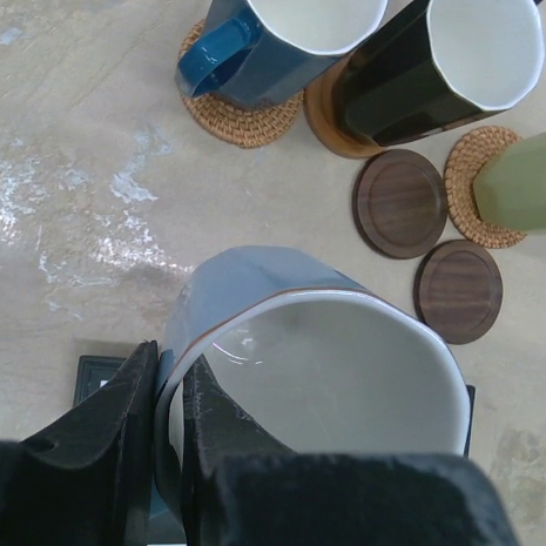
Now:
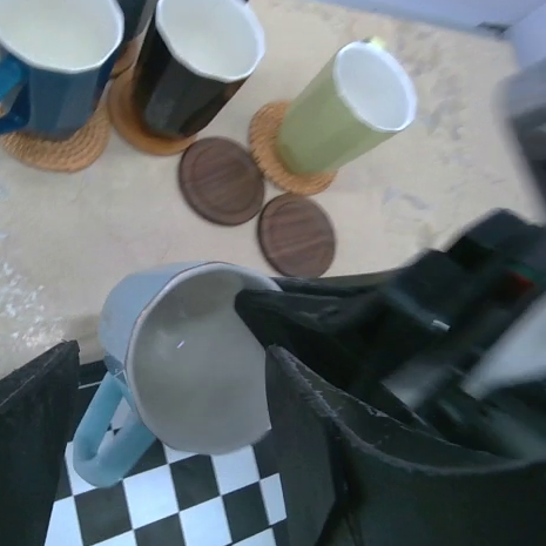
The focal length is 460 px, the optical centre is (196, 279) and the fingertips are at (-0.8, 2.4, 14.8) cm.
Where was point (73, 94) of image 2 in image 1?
[295, 74]
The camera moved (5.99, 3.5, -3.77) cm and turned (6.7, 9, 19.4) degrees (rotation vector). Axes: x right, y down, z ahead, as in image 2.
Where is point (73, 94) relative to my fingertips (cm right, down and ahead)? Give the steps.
Match in image 1: (295, 74)
Lens distortion: small
Without the rotation = (295, 74) rotated by (-6.7, -9, -19.4) degrees = (159, 128)
Shift in x = 159 − 73 = 86 px
Pixels from centre = 159 − 196 = -37 px
Depth = (focal length × move right − pixels from centre × move ahead) ÷ shift = (460 × 5.99 − (-37) × (-3.77)) ÷ 86 = (2755.4 − 139.49) ÷ 86 = 2615.91 ÷ 86 = 30.4 cm
Right of the camera ≈ -8.3 cm
Down from the camera ≈ -12.4 cm
Offset = (right, down, depth) − fingertips = (-8.3, -12.4, 30.4) − (-0.8, 2.4, 14.8) = (-7.5, -14.8, 15.6) cm
If I closed now, would that point be between the fingertips? no
